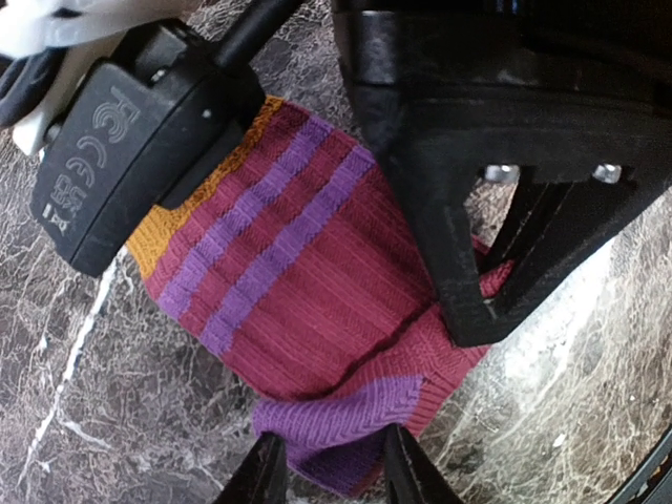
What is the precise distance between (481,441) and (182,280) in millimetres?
115

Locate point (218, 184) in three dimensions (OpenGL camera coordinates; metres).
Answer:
(-0.037, 0.024, -0.118)

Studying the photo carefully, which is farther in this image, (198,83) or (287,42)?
(287,42)

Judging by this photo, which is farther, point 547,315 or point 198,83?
point 547,315

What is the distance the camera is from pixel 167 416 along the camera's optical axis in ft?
0.40

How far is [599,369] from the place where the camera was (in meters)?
0.10

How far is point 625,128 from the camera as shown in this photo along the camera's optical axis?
3.7 cm

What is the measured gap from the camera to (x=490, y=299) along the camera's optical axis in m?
0.08

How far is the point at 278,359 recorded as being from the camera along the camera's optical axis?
107mm

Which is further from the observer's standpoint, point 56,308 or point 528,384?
point 56,308

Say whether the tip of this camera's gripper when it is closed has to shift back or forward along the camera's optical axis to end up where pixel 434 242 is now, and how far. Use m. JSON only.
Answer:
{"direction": "back", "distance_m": 0.031}

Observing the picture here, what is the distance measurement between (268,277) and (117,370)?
0.277ft

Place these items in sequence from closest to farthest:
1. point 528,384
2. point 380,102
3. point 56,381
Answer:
point 380,102 → point 528,384 → point 56,381

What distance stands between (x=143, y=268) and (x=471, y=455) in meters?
0.13

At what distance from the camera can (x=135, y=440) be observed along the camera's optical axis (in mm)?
124

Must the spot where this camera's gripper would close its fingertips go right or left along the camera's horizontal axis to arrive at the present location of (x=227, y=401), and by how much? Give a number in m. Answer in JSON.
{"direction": "left", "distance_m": 0.038}

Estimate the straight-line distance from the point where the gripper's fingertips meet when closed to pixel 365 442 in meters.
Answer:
0.01

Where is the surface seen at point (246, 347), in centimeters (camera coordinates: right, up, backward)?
(-2.6, -3.0, -11.0)

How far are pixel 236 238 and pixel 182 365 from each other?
5.5 cm

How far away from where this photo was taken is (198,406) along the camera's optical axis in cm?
12.1

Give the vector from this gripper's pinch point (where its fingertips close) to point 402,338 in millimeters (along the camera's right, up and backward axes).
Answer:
(19, 28, -7)

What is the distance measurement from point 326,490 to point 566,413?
8.8cm

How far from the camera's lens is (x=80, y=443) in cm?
12.8

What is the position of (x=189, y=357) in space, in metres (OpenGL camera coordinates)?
(-0.052, -0.039, -0.125)

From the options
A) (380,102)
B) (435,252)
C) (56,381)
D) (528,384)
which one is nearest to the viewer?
(380,102)

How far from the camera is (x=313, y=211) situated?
0.11 m

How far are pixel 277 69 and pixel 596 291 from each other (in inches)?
5.95
